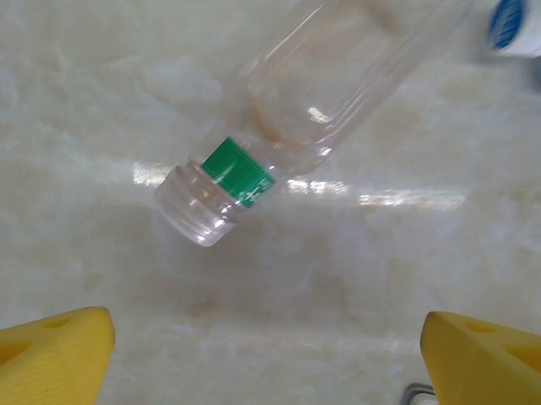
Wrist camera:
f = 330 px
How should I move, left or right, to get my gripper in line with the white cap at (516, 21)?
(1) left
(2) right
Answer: 2
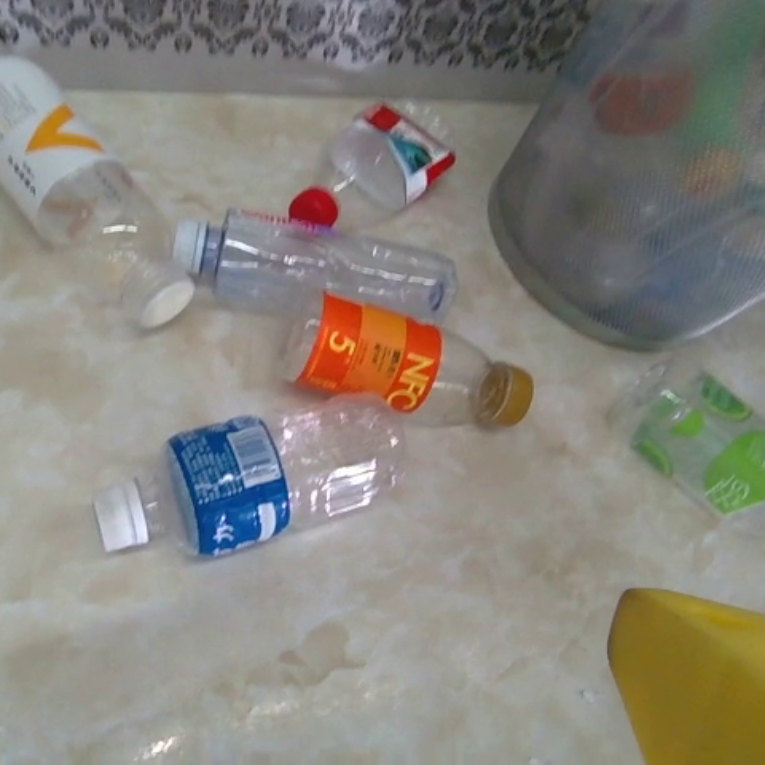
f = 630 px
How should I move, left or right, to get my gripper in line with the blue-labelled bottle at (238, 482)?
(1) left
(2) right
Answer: 1
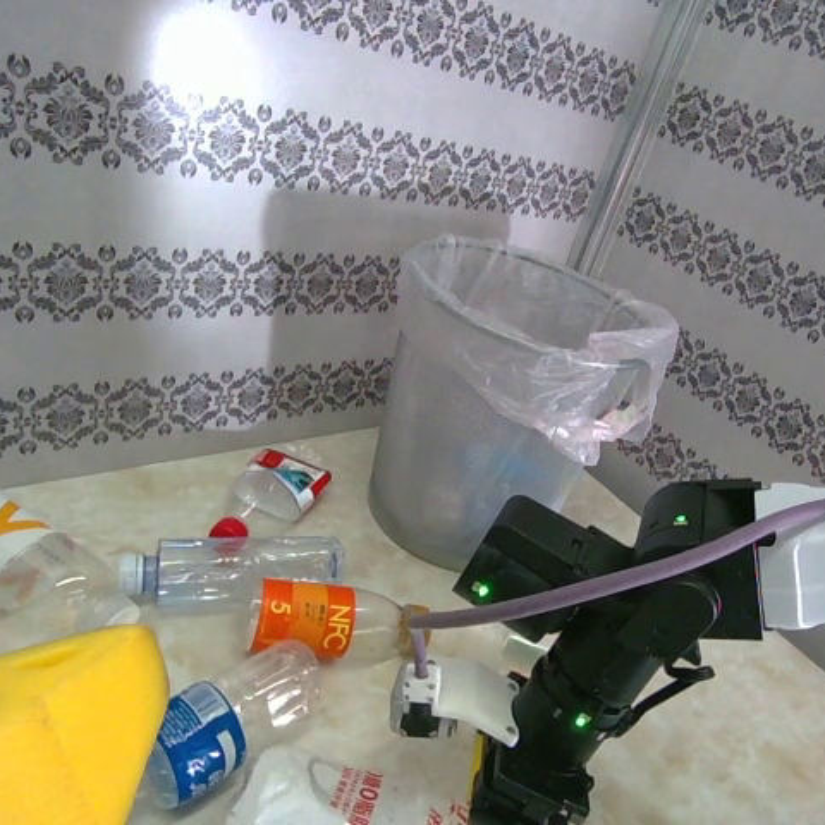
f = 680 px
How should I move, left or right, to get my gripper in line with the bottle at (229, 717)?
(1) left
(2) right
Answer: 1
